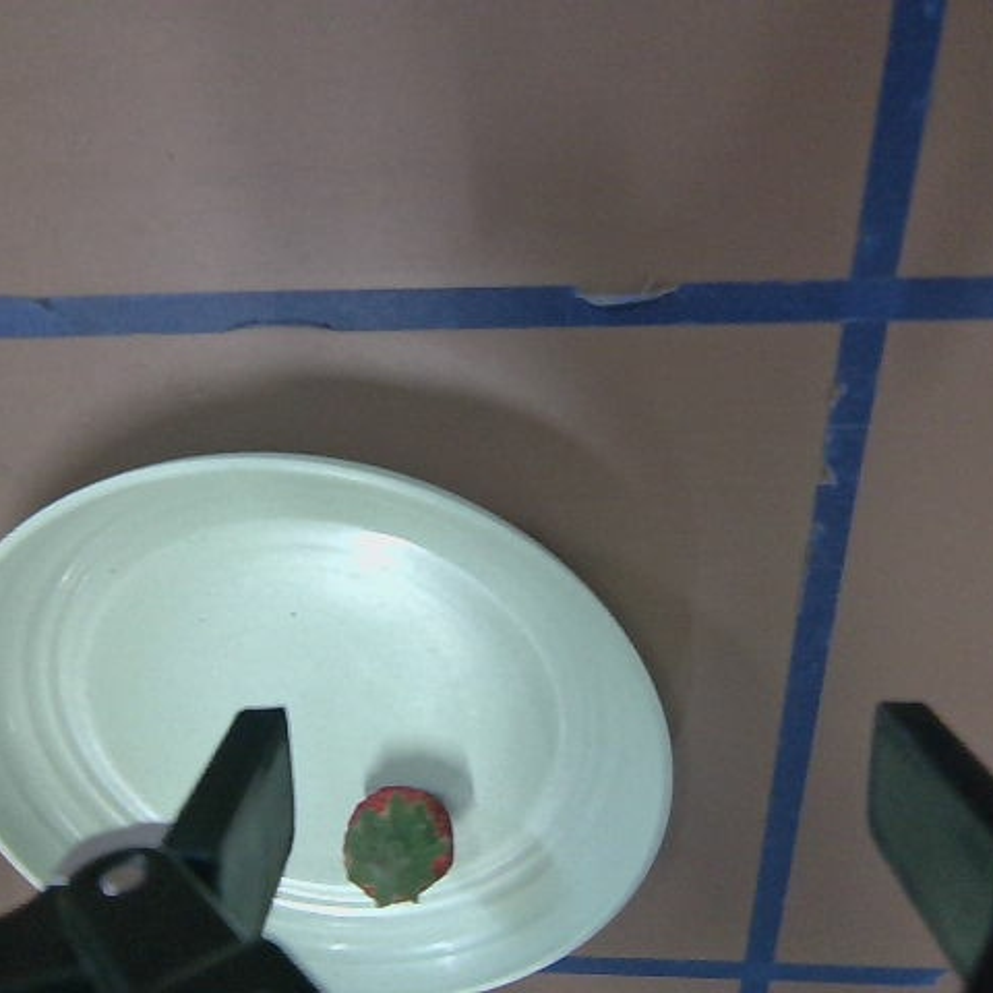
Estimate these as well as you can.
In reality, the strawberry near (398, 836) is 32 mm wide.
